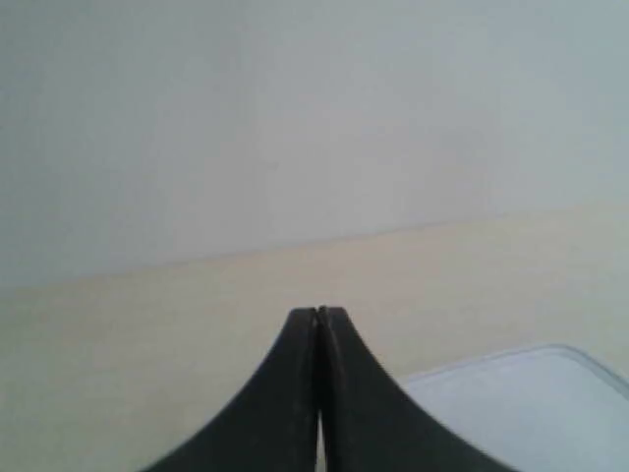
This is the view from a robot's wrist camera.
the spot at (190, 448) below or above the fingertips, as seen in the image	Below
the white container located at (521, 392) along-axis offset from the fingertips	24 centimeters
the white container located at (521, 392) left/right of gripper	Right
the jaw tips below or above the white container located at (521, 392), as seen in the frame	Above
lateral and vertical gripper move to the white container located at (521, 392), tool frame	Right by 18 centimeters / down by 22 centimeters
